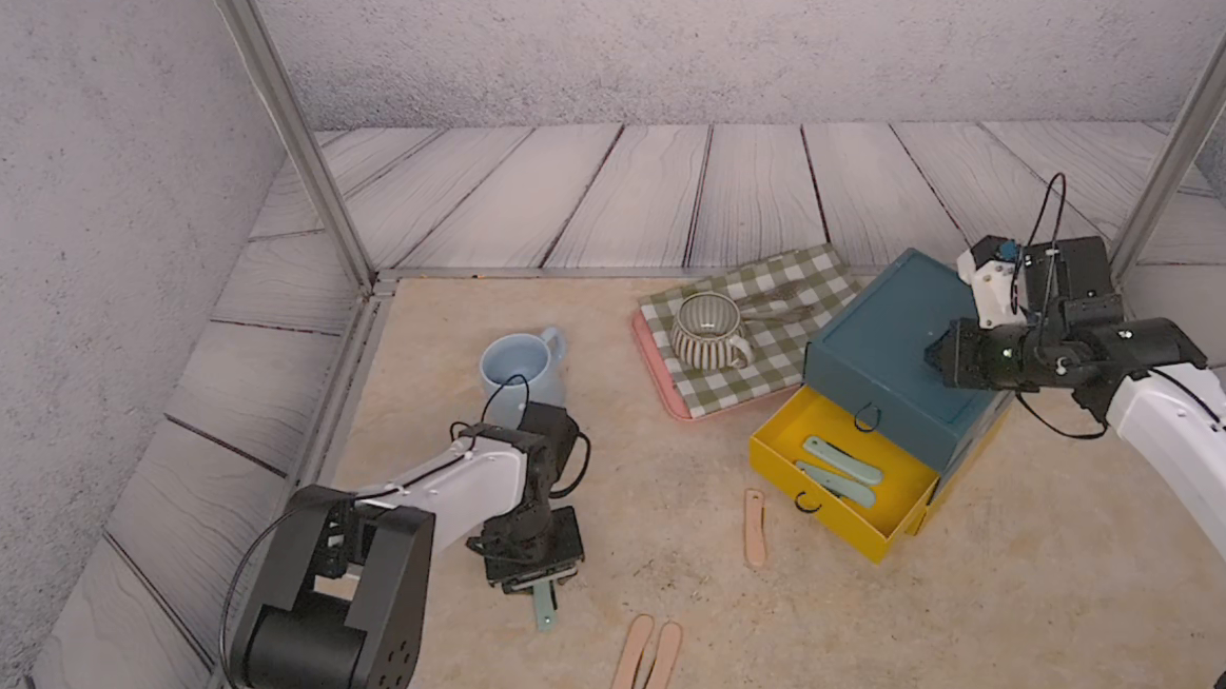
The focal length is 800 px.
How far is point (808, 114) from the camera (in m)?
1.071
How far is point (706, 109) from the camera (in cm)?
106.3
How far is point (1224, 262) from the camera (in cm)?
102.4
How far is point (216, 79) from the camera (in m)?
0.919
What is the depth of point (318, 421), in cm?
111.7
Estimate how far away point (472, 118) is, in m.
1.074
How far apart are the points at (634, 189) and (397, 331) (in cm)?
40.9
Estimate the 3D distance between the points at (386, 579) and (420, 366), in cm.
69.0
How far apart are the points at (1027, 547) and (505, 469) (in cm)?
63.2
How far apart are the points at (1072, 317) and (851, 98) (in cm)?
52.0
